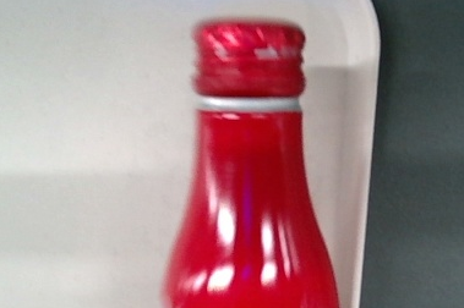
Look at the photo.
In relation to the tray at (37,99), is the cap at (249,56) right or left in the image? right
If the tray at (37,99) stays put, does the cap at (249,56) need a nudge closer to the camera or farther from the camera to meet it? farther
